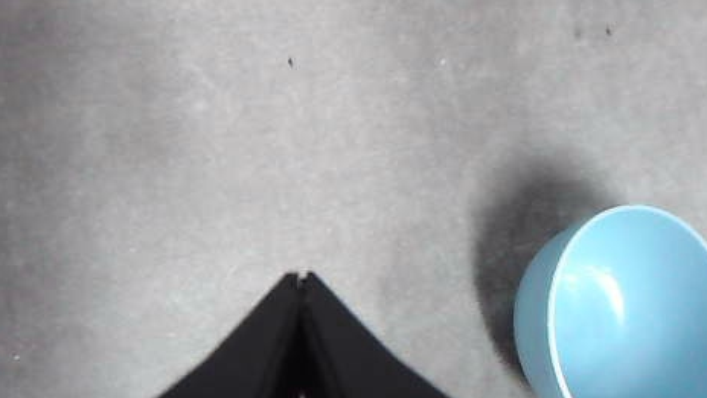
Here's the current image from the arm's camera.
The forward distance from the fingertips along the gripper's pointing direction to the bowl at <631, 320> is 211 mm.
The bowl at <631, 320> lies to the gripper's right.
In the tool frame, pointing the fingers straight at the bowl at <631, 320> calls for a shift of 176 mm right and 141 mm down.
